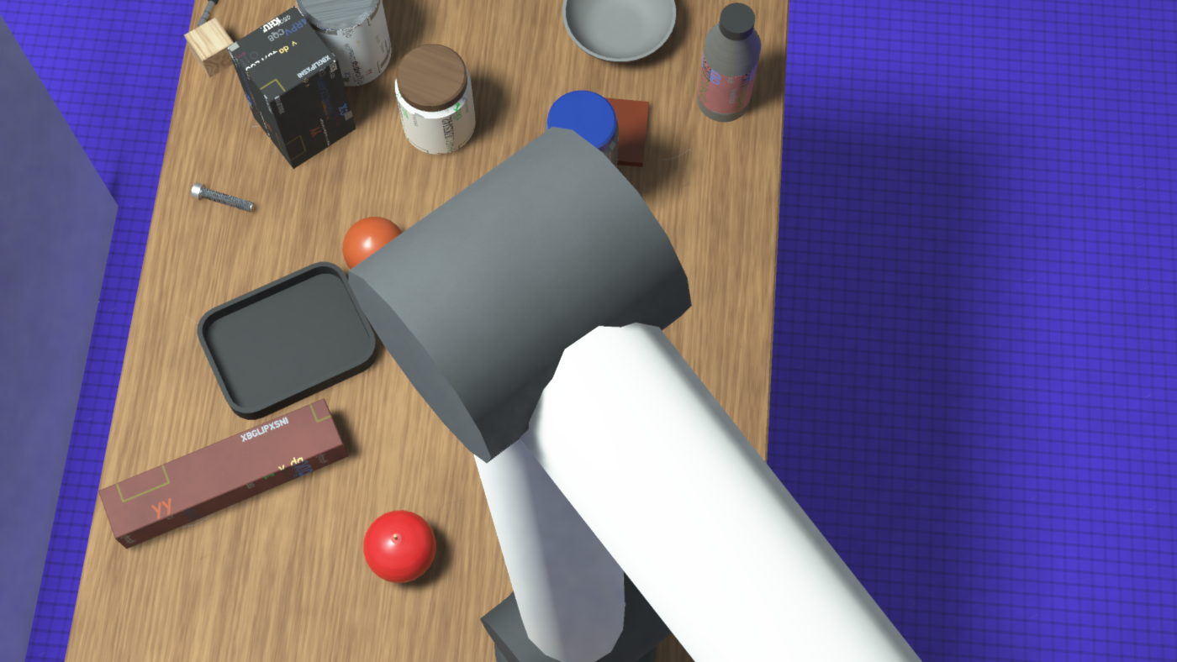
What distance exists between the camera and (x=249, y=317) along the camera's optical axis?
4.779 feet

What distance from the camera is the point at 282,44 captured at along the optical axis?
1411 mm

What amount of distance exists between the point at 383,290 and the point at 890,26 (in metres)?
1.807

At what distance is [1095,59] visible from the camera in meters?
2.325

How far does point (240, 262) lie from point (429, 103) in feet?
0.745

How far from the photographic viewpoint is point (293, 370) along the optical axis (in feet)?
4.723

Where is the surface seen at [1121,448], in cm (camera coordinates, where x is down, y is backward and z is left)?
(15.2, -212.4, -68.9)

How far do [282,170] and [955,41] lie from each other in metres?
1.179

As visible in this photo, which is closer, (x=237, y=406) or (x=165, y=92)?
(x=237, y=406)

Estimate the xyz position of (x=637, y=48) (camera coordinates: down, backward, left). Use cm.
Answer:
(-26.7, -155.3, -4.7)

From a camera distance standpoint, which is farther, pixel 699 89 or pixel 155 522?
pixel 699 89

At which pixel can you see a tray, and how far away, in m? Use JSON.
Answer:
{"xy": [287, 340], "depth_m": 1.449}

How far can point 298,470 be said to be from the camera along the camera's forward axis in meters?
1.393

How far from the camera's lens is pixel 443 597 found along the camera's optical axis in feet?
4.506

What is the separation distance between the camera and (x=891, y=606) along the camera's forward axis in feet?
6.721

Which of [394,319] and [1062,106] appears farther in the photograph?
[1062,106]

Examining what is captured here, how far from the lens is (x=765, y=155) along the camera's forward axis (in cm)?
152.1

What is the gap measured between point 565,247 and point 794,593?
6.67 inches

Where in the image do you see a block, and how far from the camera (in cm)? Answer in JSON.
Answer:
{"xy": [210, 46], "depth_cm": 151.8}
